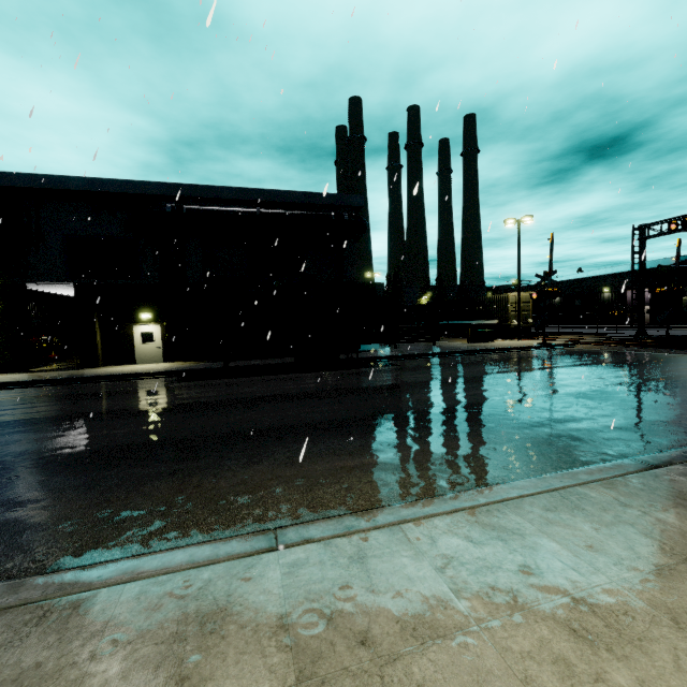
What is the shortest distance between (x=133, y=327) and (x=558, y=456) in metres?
22.6

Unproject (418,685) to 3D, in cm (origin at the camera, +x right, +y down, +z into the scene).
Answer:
(43, 198, 199)

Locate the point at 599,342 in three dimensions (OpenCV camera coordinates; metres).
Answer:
(17.27, -0.04, 23.17)

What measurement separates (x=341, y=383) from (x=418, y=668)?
11.2m

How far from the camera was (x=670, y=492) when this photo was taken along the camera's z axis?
13.1 feet

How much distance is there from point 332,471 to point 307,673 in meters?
3.42

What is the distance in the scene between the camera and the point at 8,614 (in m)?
2.61

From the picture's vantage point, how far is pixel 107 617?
2547 millimetres

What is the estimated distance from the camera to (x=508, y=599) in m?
2.57

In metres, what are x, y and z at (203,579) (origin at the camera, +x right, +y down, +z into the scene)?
(-1.18, 1.99, 2.90)

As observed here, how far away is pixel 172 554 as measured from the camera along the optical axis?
3.20m

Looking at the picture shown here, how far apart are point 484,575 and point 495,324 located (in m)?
32.3

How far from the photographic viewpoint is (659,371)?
13.2 m

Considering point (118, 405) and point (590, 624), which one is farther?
point (118, 405)

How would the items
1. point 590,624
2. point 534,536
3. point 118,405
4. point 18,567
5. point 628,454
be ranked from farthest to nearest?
point 118,405 > point 628,454 > point 18,567 > point 534,536 > point 590,624

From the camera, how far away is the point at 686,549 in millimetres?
3035

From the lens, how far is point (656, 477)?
4.36 metres

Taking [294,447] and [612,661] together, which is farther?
[294,447]

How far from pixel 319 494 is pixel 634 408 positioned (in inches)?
327

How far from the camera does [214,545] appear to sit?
3.30 m

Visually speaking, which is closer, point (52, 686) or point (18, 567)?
point (52, 686)

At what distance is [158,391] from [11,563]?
1031 centimetres

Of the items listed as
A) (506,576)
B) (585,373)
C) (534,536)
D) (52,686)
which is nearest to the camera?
(52,686)
